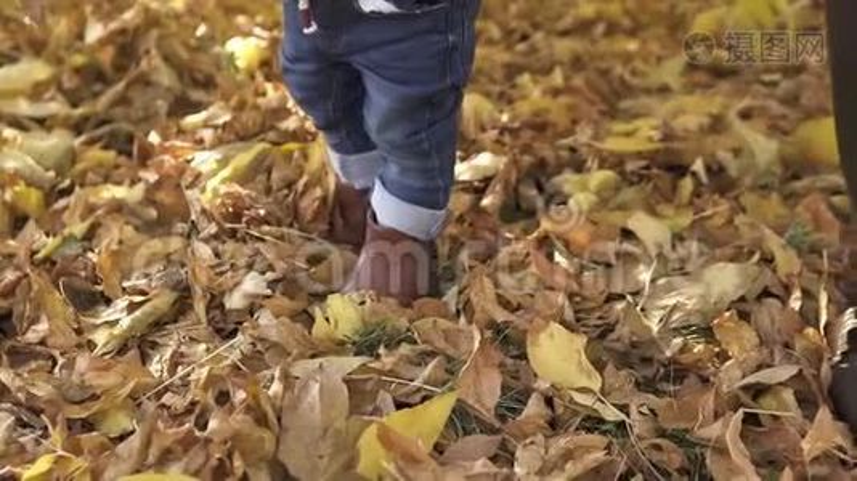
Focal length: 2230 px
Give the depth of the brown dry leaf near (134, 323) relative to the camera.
244 centimetres
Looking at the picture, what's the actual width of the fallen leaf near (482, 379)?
4 centimetres
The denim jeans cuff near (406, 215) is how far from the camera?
245 centimetres
